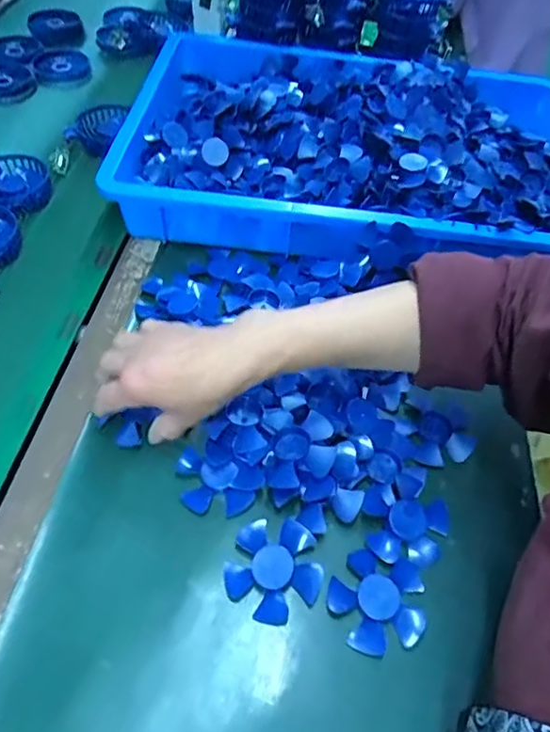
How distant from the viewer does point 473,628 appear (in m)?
0.398

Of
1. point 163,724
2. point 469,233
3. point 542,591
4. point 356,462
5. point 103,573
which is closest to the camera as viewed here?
point 542,591

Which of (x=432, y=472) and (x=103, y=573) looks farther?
(x=432, y=472)

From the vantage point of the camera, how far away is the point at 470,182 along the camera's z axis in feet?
2.055

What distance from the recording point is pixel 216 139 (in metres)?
0.639

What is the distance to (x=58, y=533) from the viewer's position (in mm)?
420

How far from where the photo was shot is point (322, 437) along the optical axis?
0.443m

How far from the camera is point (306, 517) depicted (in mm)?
427

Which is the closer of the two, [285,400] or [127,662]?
[127,662]

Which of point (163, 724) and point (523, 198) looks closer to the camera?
point (163, 724)

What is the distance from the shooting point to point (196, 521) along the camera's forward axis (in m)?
0.434

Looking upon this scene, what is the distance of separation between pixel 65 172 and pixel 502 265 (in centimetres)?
57.4

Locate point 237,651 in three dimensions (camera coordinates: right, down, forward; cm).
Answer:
(-2.6, 20.3, 38.6)

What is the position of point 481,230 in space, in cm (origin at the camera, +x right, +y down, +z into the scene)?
(21.6, -14.1, 55.0)

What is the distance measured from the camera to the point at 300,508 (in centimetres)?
43.3

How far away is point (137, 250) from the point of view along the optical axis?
0.621 m

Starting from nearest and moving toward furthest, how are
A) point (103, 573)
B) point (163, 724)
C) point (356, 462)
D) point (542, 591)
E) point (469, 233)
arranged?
point (542, 591) → point (163, 724) → point (103, 573) → point (356, 462) → point (469, 233)

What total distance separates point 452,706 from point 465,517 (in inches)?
5.34

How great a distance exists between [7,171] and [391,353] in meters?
0.553

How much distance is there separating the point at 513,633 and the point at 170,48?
0.771 m

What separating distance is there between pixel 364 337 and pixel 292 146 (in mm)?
392

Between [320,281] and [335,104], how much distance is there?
1.059 feet

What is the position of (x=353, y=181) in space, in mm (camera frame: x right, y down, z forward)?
(87, -205, 587)
